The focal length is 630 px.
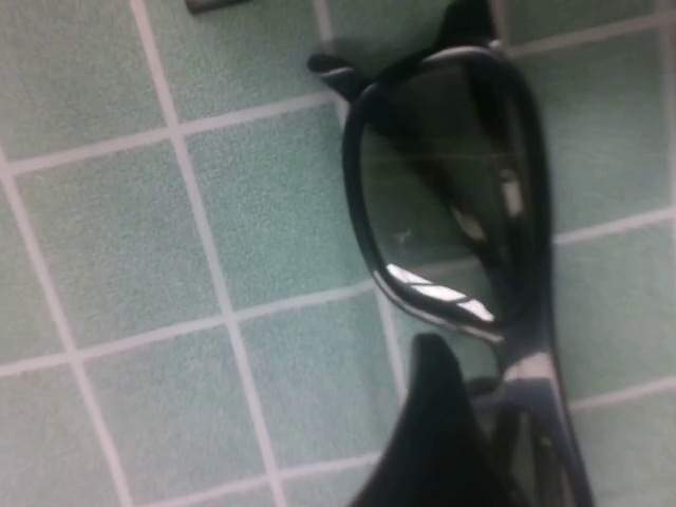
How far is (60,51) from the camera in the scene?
5.64 inches

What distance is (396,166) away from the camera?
154 mm

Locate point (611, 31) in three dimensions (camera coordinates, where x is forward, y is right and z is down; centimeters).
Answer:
(15.1, 6.7, -5.4)

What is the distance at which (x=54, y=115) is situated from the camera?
0.479ft

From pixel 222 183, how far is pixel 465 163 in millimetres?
59

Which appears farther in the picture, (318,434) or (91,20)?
(318,434)

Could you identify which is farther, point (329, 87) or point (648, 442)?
point (648, 442)

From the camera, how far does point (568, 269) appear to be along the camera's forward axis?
0.539 feet

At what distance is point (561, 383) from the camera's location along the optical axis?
0.167 m

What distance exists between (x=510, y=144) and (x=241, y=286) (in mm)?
74

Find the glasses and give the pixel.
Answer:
(445,210)

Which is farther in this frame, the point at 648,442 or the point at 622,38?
the point at 648,442

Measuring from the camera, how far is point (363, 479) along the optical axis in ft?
0.219

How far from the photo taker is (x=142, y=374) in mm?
162

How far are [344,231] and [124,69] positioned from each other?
0.063 metres

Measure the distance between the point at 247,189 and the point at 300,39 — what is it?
37mm

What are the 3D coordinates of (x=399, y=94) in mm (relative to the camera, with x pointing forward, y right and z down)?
(150, 17, -39)

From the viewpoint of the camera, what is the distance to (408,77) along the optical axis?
0.489ft
